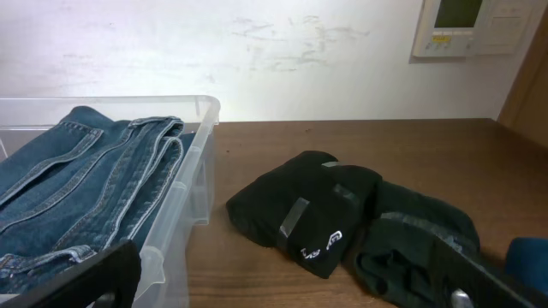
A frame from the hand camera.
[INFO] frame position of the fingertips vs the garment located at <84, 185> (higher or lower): lower
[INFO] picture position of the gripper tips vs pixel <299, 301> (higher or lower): higher
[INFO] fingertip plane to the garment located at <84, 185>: 13.9cm
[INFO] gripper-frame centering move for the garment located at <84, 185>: 16.8cm to the left, then 5.8cm down
